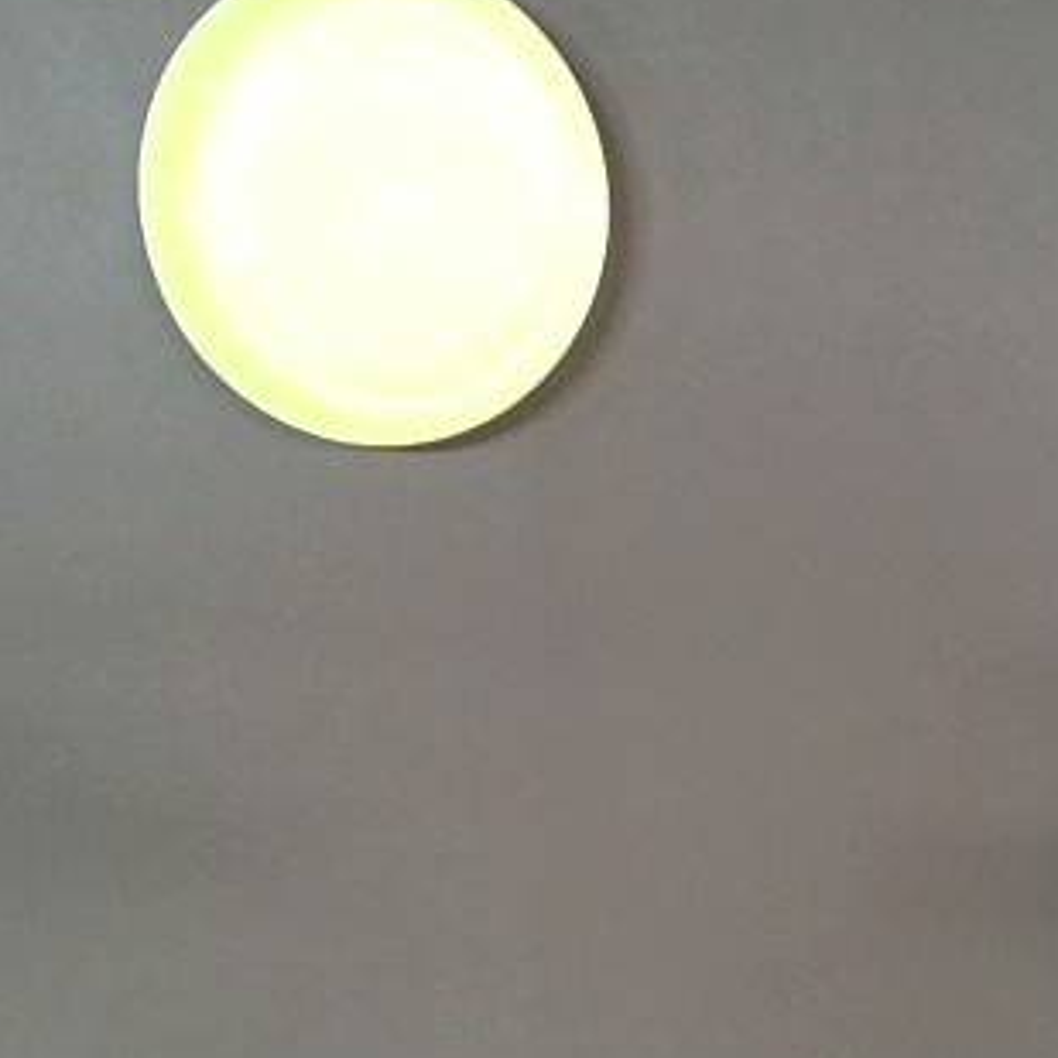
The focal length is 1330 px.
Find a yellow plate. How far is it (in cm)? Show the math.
Pixel: (371, 162)
Opposite edges: (142, 196), (607, 196)
Apparent span = 607 − 142 = 465 px
True span ≈ 18.4 cm
Distance = focal length × true span / apparent span = 1330 × 18.4 / 465 = 52.6 cm
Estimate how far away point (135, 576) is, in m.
0.571
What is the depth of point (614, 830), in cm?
58.7
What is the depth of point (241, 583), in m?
0.570
